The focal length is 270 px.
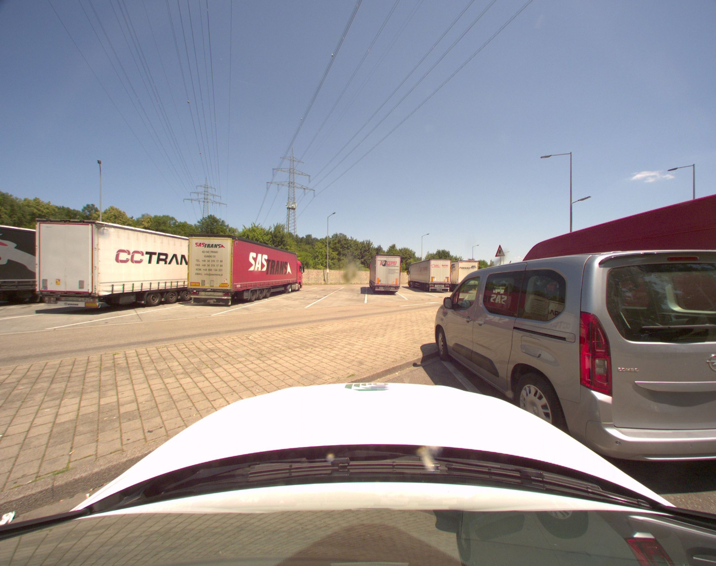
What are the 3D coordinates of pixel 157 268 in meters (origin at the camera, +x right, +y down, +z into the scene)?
(-11.31, -0.70, 14.78)

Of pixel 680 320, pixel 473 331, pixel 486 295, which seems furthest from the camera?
pixel 473 331

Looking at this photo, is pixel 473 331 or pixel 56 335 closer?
pixel 473 331

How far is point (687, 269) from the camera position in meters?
2.11

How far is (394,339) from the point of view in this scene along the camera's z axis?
21.3 ft

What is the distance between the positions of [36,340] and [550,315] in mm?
11250

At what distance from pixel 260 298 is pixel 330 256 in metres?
34.7

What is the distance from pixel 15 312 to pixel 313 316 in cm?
1338

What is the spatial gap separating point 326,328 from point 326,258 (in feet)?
149

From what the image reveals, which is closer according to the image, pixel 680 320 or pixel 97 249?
pixel 680 320

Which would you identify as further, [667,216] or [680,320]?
[667,216]

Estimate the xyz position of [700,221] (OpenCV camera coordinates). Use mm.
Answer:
(4034, -704, 3207)

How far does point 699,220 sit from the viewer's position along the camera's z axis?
3219 mm

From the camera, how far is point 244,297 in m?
16.8

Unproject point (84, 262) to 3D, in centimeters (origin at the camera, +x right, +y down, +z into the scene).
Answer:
(-1185, -80, 1142)

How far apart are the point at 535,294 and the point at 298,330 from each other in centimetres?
602

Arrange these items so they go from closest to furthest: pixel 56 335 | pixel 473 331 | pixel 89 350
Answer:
pixel 473 331 < pixel 89 350 < pixel 56 335

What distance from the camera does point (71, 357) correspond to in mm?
5287

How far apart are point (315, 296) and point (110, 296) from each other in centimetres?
1313

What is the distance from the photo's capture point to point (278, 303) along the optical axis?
58.3 ft

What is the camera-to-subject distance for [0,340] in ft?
23.4

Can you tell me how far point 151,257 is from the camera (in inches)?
564

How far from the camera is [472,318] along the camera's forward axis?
3.84 metres
